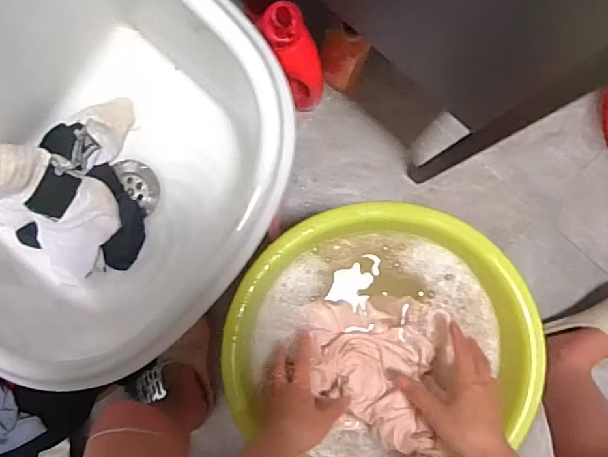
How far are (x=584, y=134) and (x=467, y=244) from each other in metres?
0.46

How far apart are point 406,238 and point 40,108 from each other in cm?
48.4

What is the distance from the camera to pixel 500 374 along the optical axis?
59.8cm

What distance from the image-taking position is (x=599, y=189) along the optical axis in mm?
938

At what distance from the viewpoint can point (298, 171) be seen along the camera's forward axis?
908 millimetres

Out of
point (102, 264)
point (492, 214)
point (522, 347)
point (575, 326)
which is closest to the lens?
point (522, 347)

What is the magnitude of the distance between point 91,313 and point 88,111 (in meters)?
0.27

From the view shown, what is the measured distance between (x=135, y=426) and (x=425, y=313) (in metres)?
0.36

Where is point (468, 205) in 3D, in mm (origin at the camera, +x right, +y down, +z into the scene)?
(276, -32, 928)

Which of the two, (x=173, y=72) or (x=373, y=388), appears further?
(x=173, y=72)

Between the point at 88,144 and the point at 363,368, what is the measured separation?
451 millimetres

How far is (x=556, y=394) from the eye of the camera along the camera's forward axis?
0.75 meters

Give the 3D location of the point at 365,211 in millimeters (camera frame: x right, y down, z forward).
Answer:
(66, -16, 599)

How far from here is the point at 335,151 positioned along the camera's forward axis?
920 mm

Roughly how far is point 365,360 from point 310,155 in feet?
1.42

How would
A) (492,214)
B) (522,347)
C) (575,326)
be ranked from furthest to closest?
(492,214) > (575,326) > (522,347)

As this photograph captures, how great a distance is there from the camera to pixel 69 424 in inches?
23.88

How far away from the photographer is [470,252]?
605 millimetres

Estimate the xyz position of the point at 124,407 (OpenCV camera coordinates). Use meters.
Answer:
(-0.184, 0.181, 0.467)

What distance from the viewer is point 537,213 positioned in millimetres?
936

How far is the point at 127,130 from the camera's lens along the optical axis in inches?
26.35

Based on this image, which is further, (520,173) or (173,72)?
(520,173)

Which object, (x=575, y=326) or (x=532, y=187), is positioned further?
(x=532, y=187)
